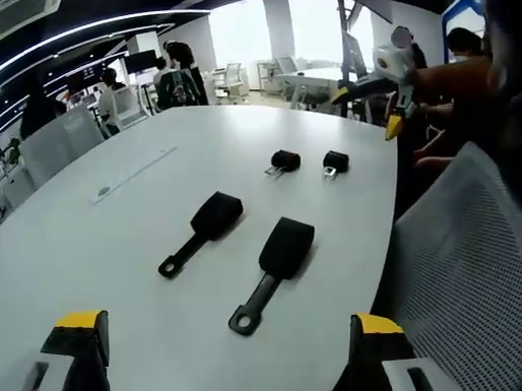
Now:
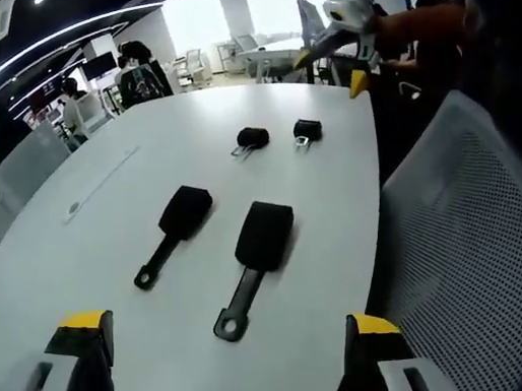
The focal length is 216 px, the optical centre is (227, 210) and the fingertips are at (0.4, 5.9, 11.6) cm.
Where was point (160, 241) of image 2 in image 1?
[189, 237]
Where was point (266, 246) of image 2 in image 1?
[287, 257]
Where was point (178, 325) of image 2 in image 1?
[195, 314]
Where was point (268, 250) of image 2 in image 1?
[288, 261]
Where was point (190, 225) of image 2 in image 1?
[219, 228]
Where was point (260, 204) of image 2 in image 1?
[287, 220]
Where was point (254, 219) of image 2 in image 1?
[280, 233]
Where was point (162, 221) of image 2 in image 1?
[194, 220]
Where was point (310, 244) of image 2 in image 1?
[324, 262]
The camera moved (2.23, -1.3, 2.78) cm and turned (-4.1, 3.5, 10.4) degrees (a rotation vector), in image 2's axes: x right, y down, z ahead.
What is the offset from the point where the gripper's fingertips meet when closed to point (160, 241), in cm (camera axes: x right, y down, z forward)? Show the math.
Match in image 1: (189, 237)
Lens distortion: too large to triangulate
Depth ≈ 28.2 cm
Right of the camera ≈ -9.0 cm
Down from the camera ≈ 4.2 cm
From the fingertips = (right, down, depth) - fingertips = (-9.0, 4.2, 28.2) - (0.4, 5.9, 11.6) = (-9.4, -1.7, 16.6) cm
Between the fingers? no
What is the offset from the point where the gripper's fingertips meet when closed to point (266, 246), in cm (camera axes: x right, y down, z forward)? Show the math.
Match in image 1: (287, 257)
Lens distortion: small
With the camera's turn undone = (287, 257) rotated by (4.1, -3.5, -10.4) degrees = (278, 230)
Disparity in y = 230 - 246 = -16 px
Pixels from centre = 230 - 210 = 20 px
Depth = (focal length · move down - pixels from centre · move ahead) / disparity = (216 · (-1.3) - 20 · 2.78) / (-16) = (-280.8 - 55.6) / (-16) = -336.4 / (-16) = 21.0 cm
Right of the camera = (x - centre x) · depth / focal length = (266 - 227) · 21.0 / 216 = 3.8 cm
Down from the camera = (y - centre y) · depth / focal length = (246 - 210) · 21.0 / 216 = 3.5 cm
From the fingertips = (right, down, depth) - fingertips = (3.8, 3.5, 21.0) - (0.4, 5.9, 11.6) = (3.4, -2.4, 9.4) cm
Between the fingers? no
